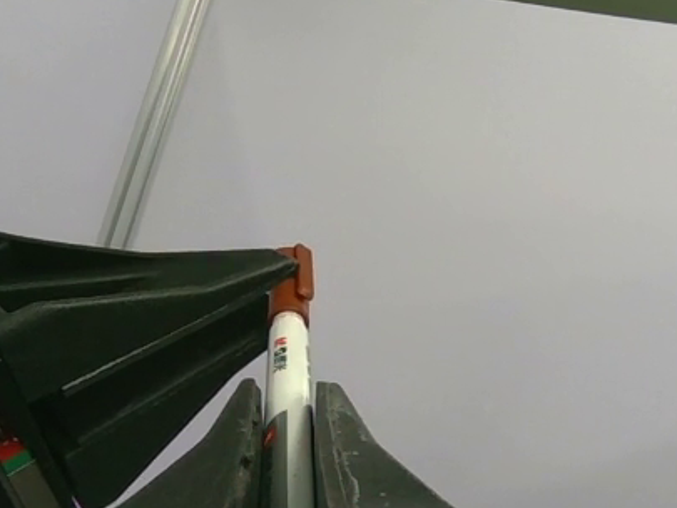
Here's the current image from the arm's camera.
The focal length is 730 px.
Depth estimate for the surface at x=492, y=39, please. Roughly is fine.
82 centimeters.
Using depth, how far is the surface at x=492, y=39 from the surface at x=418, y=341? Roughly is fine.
34 centimeters.
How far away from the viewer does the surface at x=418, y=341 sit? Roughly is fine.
77 centimeters.
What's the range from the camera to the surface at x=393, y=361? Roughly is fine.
77 centimeters.
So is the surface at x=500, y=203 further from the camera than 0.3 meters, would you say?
Yes.
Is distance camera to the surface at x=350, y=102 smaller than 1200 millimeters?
Yes.
